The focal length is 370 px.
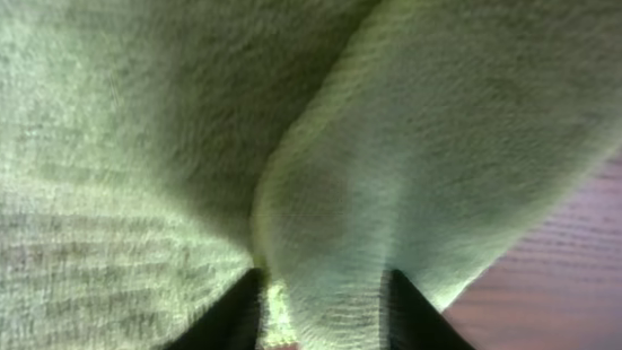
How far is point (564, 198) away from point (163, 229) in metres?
0.12

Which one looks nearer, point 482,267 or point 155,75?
point 155,75

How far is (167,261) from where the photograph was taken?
98 millimetres

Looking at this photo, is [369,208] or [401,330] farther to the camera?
[369,208]

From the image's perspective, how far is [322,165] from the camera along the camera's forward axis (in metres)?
0.09

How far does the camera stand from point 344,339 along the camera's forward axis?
0.381 ft

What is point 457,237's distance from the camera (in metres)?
0.11

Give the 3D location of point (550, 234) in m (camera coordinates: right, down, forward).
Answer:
(0.081, 0.020, 0.121)

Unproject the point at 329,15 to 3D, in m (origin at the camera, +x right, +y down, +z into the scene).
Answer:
(0.004, -0.032, 0.071)

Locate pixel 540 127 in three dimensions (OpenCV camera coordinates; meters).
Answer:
(0.060, -0.013, 0.094)

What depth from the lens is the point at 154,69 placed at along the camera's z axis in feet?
0.23

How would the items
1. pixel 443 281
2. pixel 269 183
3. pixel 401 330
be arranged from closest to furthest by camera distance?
pixel 401 330
pixel 269 183
pixel 443 281

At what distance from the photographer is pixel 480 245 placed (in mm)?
117

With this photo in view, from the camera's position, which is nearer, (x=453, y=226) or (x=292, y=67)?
(x=292, y=67)

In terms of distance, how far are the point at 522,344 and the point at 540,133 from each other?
12.1 centimetres

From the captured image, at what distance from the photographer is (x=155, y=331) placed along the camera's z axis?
4.20 inches

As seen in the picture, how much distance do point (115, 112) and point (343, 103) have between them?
1.87 inches

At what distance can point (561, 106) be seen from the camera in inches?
3.56

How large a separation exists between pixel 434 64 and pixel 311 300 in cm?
7.2

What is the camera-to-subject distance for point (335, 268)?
0.10 m

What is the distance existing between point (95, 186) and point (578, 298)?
0.18 meters

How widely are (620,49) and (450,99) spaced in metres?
0.04

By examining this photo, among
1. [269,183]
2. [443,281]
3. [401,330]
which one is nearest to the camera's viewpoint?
[401,330]
